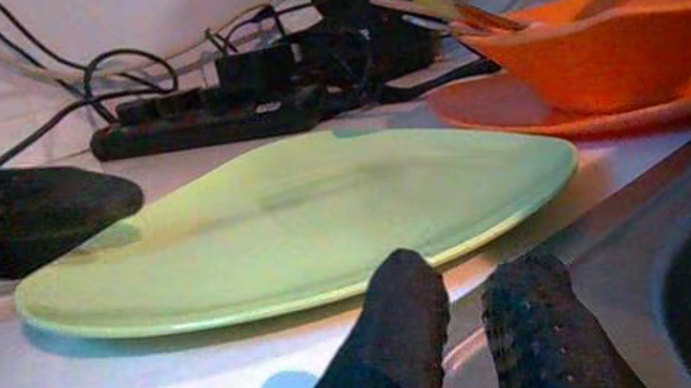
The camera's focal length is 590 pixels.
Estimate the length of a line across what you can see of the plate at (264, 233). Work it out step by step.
Physical size ≈ 22.9 cm
Edges: (16, 305), (573, 145)
Size in pixels = sqrt((573 - 16)^2 + (305 - 145)^2) = 580 px
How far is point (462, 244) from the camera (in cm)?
19.3
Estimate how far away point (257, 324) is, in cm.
19.8
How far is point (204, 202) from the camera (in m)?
0.333
